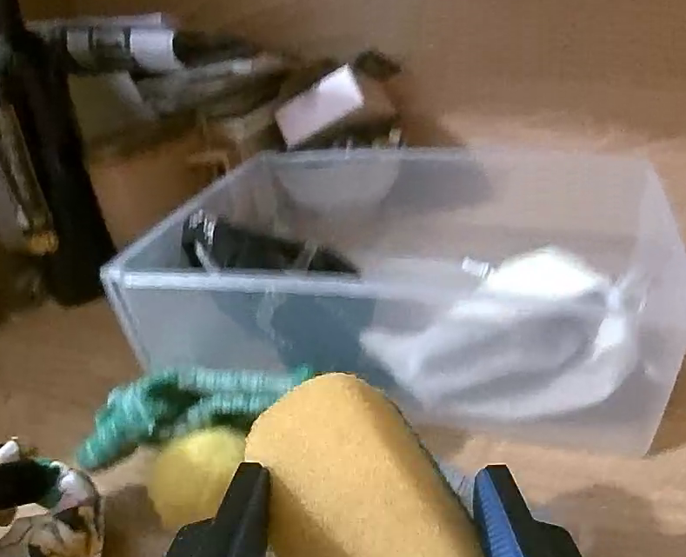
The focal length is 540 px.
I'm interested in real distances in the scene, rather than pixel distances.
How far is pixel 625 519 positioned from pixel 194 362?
20.6cm

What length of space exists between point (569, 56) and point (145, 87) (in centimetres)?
32.2

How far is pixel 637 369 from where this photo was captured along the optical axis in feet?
0.54

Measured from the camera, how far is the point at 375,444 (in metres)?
0.11

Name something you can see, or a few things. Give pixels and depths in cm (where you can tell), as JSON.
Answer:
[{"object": "yellow foam sponge", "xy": [372, 513], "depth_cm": 9.8}, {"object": "clear plastic bin", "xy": [663, 330]}]

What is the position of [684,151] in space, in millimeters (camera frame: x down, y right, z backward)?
(-110, 267, -356)

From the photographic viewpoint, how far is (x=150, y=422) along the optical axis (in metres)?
0.19

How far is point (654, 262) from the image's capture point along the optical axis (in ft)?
0.71

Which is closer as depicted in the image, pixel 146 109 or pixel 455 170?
pixel 455 170

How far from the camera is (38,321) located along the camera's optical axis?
0.39 metres

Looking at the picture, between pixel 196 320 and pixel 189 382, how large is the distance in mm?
41

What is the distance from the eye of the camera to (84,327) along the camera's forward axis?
36.0 cm

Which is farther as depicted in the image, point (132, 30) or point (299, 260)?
point (132, 30)

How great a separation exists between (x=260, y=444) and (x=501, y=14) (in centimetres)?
37.9

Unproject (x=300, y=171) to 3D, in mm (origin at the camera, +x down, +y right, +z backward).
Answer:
(-71, -29, -353)

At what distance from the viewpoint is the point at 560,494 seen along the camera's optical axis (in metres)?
0.18

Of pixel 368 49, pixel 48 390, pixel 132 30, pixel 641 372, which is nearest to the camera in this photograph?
pixel 641 372

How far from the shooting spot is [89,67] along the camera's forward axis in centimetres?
37.6
